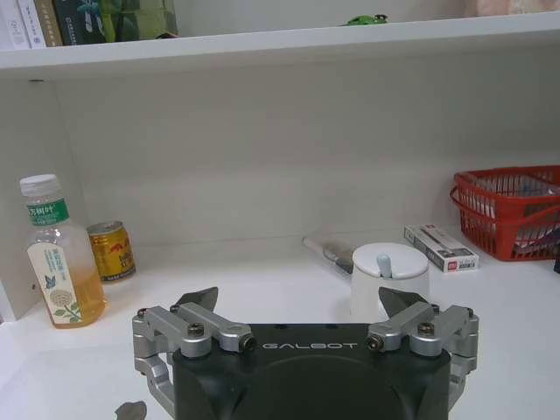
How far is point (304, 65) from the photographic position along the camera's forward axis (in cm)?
60.5

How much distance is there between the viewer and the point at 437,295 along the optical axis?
0.484 meters

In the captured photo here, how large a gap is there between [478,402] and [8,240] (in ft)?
2.006

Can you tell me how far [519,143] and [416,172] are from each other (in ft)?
0.665

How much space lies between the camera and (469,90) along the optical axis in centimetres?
62.6

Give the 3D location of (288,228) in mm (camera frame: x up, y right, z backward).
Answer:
(-27, 14, -710)

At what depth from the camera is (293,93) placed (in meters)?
0.621

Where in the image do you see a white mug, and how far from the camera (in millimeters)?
[389,280], 364 millimeters

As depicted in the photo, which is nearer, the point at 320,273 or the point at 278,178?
the point at 320,273

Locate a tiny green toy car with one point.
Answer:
[367, 19]

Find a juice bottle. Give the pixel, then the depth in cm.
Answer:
(55, 254), 42.7 cm

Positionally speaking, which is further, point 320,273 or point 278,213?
point 278,213

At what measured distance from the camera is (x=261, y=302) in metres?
0.500

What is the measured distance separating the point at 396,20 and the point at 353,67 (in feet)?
0.336

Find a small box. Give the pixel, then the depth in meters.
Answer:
[439, 248], 0.569 meters

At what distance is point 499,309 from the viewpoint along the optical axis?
0.445m

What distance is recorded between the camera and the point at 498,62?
24.03 inches

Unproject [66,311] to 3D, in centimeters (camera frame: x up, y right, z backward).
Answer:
(-12.8, -28.6, -45.4)

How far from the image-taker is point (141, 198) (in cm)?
68.3

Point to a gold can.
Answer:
(110, 250)

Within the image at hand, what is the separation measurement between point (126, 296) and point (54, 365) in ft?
0.504

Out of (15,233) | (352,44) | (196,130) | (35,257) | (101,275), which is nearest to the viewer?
(352,44)

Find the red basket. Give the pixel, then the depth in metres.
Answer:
(512, 211), 0.515 metres
